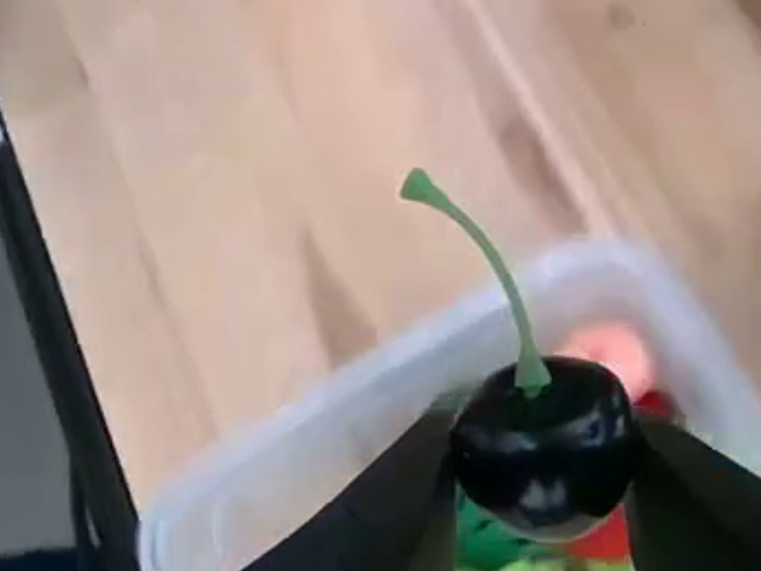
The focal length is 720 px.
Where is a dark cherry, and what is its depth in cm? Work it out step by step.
Pixel: (545, 448)
Edges: (485, 508), (615, 379)
Size in the image = √((615 − 485)² + (508 − 379)²) = 183 px
Physical size ≈ 2.5 cm
Distance = focal length × physical size / size in the image = 720 × 2.5 / 183 = 9.8 cm
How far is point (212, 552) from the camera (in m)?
0.22
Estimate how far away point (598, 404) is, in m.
0.10
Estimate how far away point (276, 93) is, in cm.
31.8
